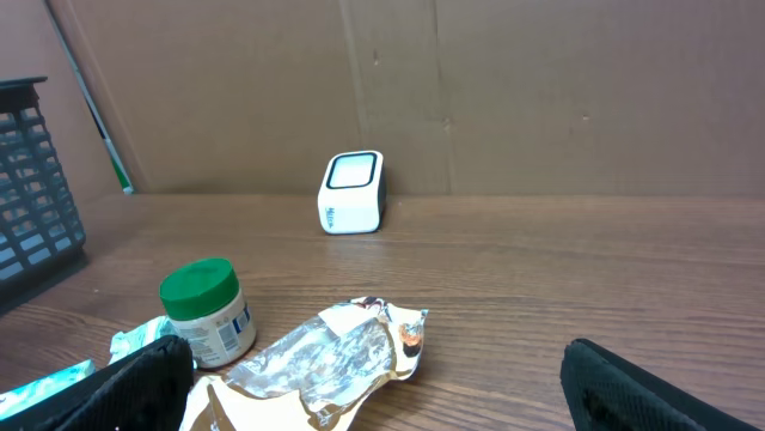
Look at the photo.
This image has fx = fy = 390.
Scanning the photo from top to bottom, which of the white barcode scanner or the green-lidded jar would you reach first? The white barcode scanner.
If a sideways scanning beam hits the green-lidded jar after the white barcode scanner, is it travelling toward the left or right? Left.
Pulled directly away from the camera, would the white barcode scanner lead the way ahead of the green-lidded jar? Yes.
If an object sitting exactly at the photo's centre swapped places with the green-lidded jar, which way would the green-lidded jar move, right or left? Right.
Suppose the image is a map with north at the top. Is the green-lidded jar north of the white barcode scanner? No.
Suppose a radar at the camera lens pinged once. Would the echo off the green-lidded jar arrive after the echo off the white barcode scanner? No.
